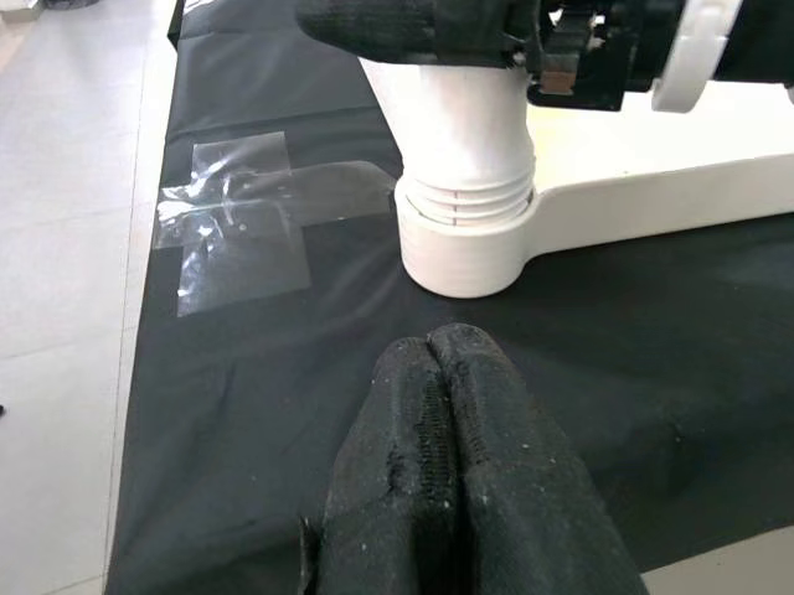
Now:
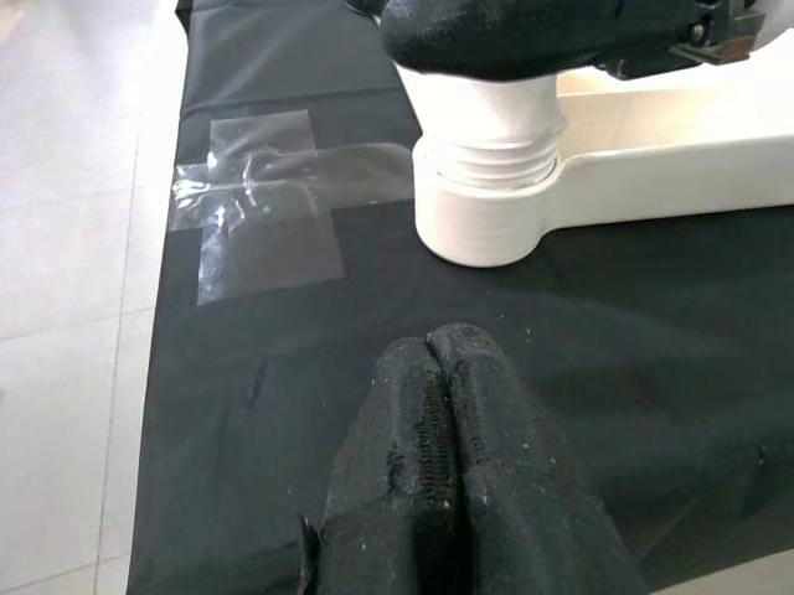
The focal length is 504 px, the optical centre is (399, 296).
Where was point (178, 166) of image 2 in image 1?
[162, 188]
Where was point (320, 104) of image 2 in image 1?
[296, 126]
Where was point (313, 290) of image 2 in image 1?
[282, 300]
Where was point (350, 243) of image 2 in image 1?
[318, 256]
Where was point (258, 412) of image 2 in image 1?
[229, 410]
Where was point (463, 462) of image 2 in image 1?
on the gripper
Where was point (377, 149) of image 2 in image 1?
[348, 167]
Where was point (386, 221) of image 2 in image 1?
[352, 234]
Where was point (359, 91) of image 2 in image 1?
[333, 112]
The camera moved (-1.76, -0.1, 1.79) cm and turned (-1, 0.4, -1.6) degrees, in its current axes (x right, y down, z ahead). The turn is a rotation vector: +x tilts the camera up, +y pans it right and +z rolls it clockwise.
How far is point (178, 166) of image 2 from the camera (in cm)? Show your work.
In image 1: (162, 188)
Lens distortion: small
Without the rotation = (162, 188) rotated by (1, -0.4, 1.6) degrees = (160, 172)
Shift in x = 160 − 178 = -18 px
Pixels from centre = 160 − 399 = -239 px
Depth = (focal length × move right − pixels from centre × move ahead) / shift = (504 × (-1.76) − (-239) × 1.79) / (-18) = (-887.04 − (-427.81)) / (-18) = -459.23 / (-18) = 25.5 cm
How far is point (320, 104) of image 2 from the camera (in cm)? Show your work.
In image 1: (296, 126)
Lens distortion: small
Without the rotation = (296, 126) rotated by (1, -0.4, 1.6) degrees = (297, 113)
Shift in x = 297 − 320 = -23 px
Pixels from centre = 297 − 399 = -102 px
Depth = (focal length × move right − pixels from centre × move ahead) / shift = (504 × (-1.76) − (-102) × 1.79) / (-23) = (-887.04 − (-182.58)) / (-23) = -704.46 / (-23) = 30.6 cm
